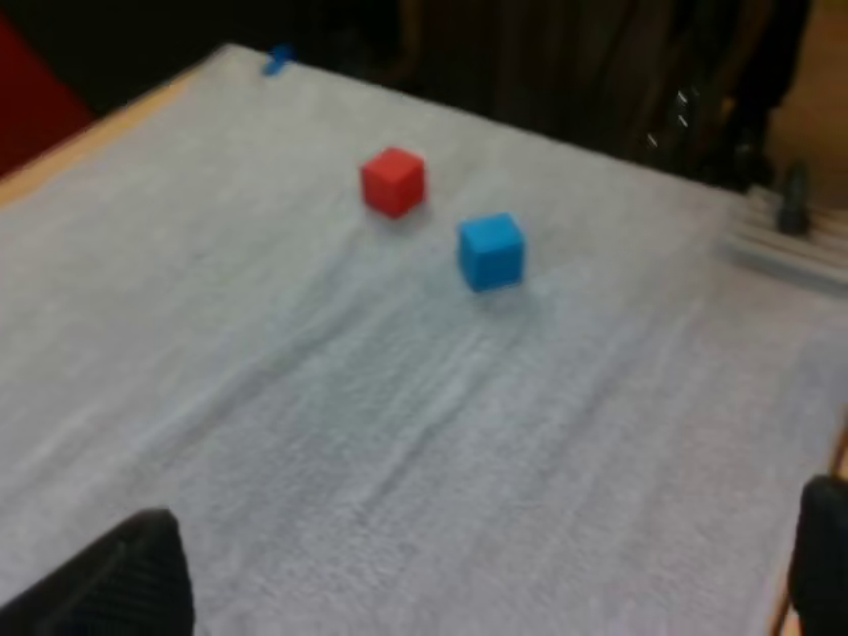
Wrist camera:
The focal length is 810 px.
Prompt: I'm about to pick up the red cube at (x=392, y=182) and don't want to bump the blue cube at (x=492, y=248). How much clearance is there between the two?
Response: 7.1 centimeters

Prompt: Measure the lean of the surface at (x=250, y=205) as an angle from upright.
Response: 90°

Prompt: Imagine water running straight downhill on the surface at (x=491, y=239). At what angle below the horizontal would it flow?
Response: 7°

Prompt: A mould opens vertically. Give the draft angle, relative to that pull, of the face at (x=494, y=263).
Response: 12°

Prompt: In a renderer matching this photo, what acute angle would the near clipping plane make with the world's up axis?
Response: 46°

